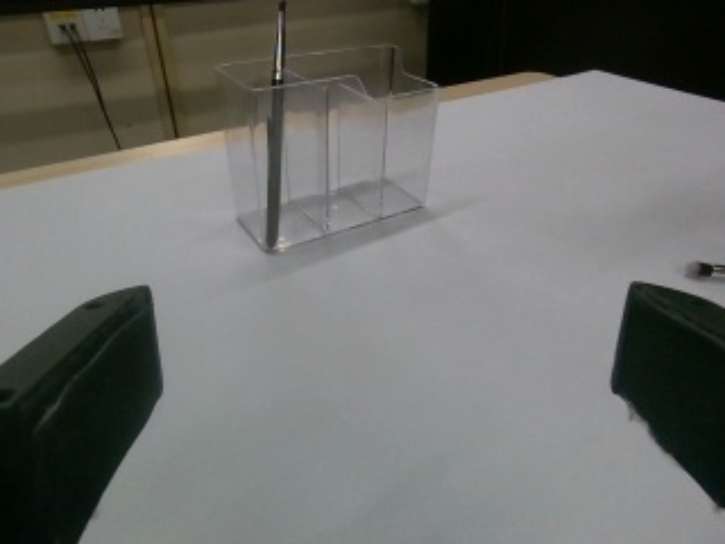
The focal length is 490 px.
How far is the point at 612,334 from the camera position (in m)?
0.256

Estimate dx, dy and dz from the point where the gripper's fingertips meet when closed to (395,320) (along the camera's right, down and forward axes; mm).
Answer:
(13, 18, 146)

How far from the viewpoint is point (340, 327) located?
25.4 cm

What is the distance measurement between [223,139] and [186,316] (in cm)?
31.8

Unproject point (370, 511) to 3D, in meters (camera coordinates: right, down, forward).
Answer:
(0.003, 0.086, 0.176)

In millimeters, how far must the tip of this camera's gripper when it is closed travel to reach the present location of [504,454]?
118

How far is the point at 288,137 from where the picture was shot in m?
0.269

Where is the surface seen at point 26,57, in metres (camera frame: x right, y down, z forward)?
(-0.828, -0.527, 1.160)

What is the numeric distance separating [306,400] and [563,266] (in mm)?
182

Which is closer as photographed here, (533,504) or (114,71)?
(533,504)

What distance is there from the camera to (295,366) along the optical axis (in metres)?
0.232

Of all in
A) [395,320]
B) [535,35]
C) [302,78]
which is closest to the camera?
[395,320]

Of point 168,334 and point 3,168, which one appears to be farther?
point 3,168

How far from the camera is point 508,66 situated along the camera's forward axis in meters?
1.508

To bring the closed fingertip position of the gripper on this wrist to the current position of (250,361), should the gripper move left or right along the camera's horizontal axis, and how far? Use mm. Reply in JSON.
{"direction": "left", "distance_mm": 58}

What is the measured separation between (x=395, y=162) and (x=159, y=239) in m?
0.163

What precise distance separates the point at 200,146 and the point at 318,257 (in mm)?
275

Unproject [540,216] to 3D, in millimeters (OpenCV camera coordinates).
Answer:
(126, -39, 355)

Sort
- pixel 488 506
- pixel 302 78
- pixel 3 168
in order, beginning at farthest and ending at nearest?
pixel 3 168
pixel 302 78
pixel 488 506

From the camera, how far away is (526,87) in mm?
619

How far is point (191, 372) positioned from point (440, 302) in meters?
0.135

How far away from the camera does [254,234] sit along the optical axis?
1.017 feet

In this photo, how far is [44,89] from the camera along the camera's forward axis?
1.213m

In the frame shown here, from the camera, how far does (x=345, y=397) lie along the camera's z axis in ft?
0.714

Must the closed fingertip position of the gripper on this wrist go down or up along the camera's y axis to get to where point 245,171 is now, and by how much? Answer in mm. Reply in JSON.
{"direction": "up", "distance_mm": 67}

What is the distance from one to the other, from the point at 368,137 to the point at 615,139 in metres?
0.303

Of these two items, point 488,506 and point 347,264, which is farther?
point 347,264
